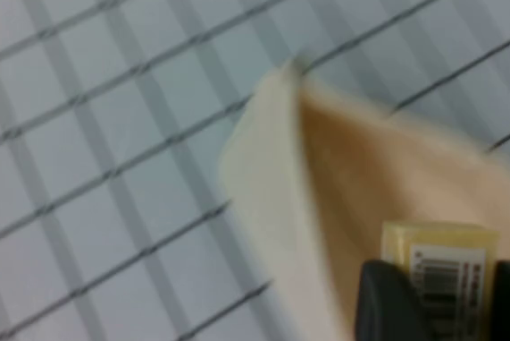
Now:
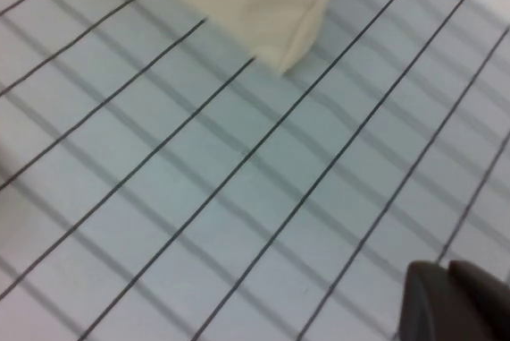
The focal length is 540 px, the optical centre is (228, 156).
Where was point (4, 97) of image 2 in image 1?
out of view
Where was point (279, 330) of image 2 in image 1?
out of view
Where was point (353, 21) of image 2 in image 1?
out of view
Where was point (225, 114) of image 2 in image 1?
out of view
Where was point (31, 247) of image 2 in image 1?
out of view
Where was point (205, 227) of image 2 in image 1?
out of view
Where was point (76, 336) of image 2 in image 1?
out of view
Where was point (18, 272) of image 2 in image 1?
out of view
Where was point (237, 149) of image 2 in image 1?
out of view
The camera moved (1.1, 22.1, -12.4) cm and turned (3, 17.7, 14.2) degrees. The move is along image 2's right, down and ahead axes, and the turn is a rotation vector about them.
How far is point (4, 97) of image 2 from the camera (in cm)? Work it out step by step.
In image 1: out of view, so can't triangulate
Depth by eye ≈ 35.0 cm
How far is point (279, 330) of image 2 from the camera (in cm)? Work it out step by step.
In image 1: out of view, so can't triangulate
Depth by eye ≈ 32.7 cm
